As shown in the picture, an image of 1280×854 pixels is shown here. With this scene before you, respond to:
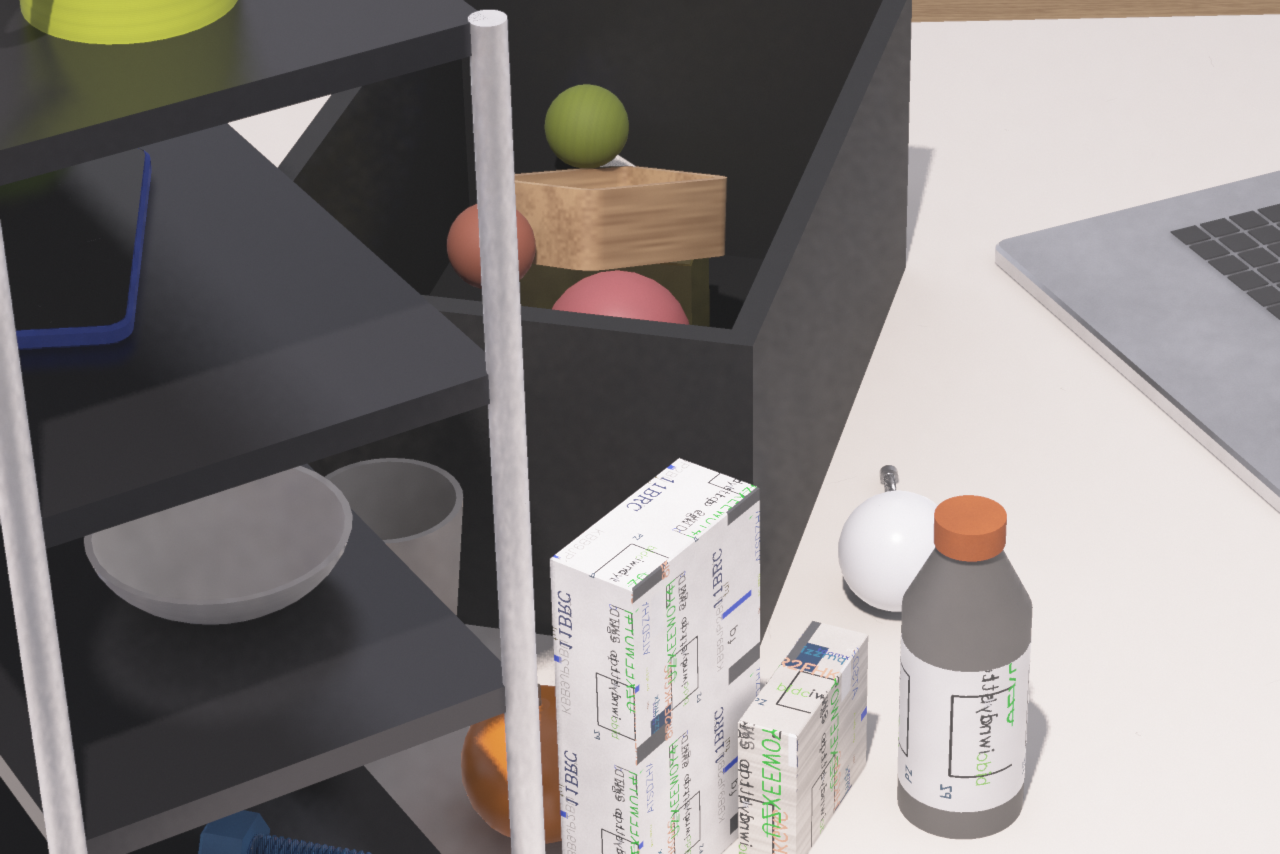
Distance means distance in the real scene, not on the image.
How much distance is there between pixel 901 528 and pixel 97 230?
17.17 inches

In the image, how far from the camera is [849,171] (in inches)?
65.27

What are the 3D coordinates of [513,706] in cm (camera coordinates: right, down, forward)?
(-4.9, 10.7, 129.5)

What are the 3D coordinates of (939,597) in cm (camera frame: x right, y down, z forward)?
(12.4, 7.0, 139.6)

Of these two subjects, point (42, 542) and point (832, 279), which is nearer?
point (42, 542)

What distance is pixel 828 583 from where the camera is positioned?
1.61 m

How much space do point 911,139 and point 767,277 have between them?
1.650ft

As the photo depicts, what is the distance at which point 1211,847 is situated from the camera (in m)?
1.44

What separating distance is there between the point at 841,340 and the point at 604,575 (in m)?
0.40

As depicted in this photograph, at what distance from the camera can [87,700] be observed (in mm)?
1292

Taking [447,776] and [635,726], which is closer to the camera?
[635,726]

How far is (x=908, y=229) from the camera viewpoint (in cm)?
190.9

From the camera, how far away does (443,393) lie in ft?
3.98

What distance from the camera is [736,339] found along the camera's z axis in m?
1.48

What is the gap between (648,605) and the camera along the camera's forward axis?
1327mm

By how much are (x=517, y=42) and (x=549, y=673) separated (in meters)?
0.43

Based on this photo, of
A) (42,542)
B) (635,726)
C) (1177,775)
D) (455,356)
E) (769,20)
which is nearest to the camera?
(42,542)
